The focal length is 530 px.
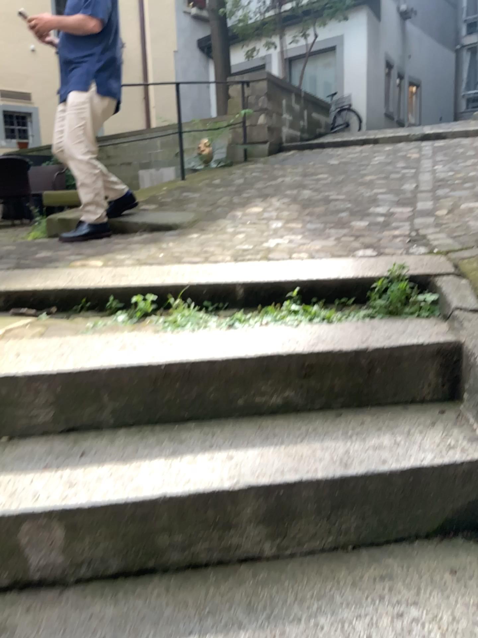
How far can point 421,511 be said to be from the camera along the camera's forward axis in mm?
1172

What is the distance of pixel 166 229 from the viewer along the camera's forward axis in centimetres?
286

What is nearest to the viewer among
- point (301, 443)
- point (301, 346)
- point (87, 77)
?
point (301, 443)

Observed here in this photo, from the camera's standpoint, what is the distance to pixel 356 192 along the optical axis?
331cm

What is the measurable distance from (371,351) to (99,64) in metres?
2.38

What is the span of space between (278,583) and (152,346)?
64 cm

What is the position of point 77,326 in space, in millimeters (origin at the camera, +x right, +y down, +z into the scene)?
(-477, 43, 1584)

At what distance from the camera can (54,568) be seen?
42.6 inches

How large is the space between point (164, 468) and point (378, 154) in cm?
409

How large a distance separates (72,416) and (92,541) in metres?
0.36

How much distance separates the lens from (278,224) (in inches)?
105

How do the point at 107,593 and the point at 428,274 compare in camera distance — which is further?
the point at 428,274

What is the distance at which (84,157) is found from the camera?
2.99m

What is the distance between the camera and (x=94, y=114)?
2.97 metres

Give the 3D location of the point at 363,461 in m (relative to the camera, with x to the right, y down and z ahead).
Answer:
(0.27, 0.32, 1.14)

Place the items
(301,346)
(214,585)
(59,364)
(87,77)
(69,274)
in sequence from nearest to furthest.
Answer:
1. (214,585)
2. (59,364)
3. (301,346)
4. (69,274)
5. (87,77)

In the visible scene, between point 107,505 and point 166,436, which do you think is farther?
point 166,436

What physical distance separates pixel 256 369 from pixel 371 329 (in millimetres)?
374

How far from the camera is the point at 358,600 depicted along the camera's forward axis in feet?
3.21

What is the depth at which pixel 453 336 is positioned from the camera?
1.50 m

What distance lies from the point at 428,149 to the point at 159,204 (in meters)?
2.39

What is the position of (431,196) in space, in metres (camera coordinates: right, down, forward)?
(1.08, -0.65, 3.00)

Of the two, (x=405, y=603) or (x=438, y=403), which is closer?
(x=405, y=603)
